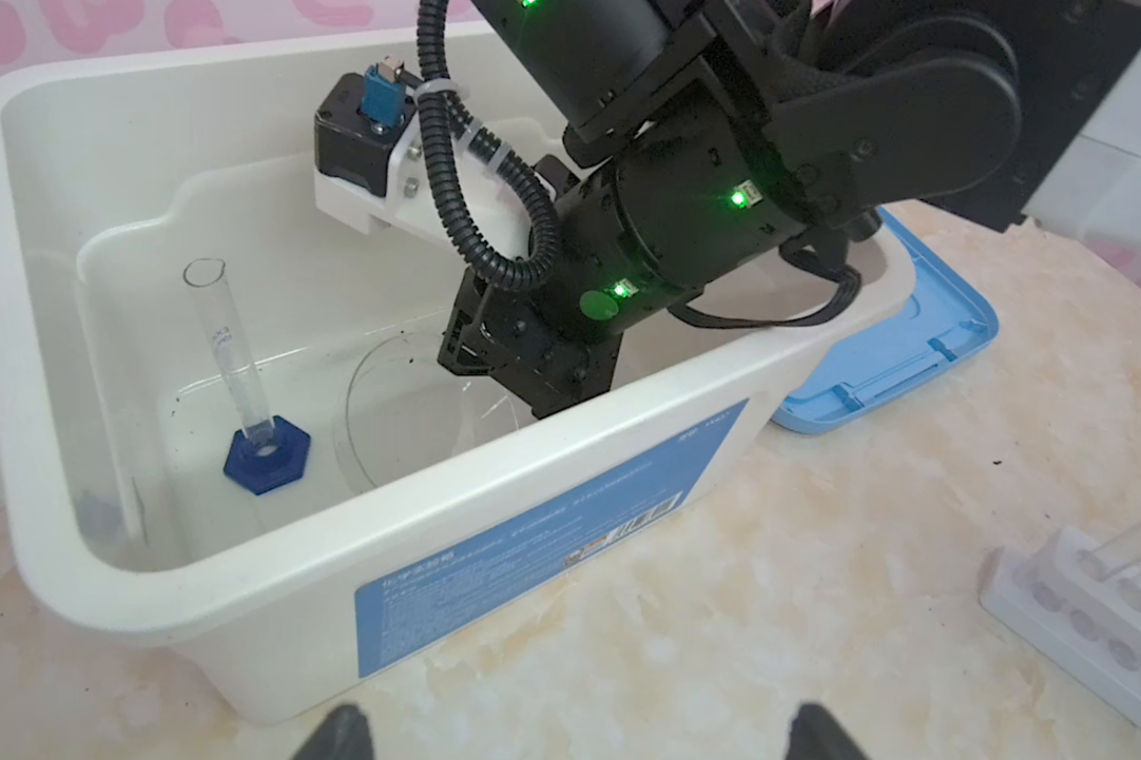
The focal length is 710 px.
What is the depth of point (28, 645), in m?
0.305
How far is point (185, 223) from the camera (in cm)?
33.8
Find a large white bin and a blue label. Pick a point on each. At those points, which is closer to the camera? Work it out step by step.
Large white bin: at (131, 167), depth ≈ 31.1 cm
Blue label: at (412, 606), depth ≈ 26.8 cm
Depths: 26.8 < 31.1
Answer: blue label
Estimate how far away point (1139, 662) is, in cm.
38.6
